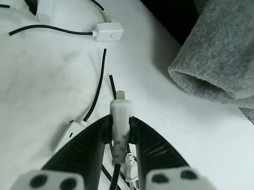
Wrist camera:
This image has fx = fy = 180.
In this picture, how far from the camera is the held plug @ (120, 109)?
132 millimetres.
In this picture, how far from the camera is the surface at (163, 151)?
95 millimetres.
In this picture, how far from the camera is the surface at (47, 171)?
77 millimetres.
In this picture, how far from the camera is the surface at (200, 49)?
268 millimetres.
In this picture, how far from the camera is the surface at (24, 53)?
270 millimetres.
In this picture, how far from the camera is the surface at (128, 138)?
127 millimetres.
